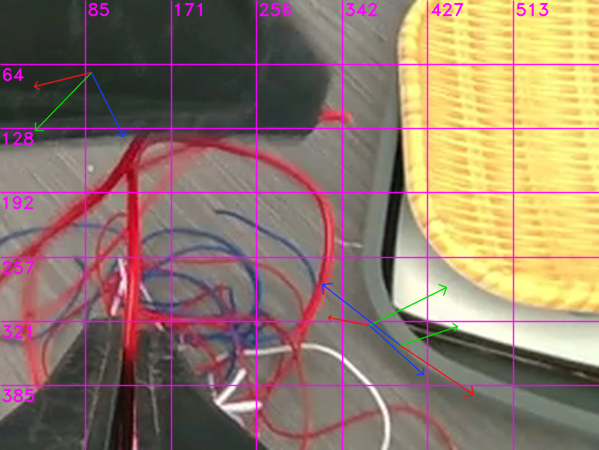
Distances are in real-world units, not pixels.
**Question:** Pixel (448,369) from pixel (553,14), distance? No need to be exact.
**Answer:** I'd say 0.21 metres.

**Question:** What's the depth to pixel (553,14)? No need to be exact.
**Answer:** Depth: 0.49 metres.

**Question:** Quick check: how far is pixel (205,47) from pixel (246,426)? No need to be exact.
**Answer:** Approximately 0.34 metres.

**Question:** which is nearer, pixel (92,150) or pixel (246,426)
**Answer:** Pixel (246,426) is closest.

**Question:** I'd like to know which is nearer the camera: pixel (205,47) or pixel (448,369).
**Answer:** Pretty sure it's pixel (205,47).

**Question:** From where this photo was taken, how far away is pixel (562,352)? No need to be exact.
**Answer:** Approximately 0.44 metres.

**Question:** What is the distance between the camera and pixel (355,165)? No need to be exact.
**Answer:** Looks like 0.52 metres.

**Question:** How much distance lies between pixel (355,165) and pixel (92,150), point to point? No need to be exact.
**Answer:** It comes to 0.15 metres.

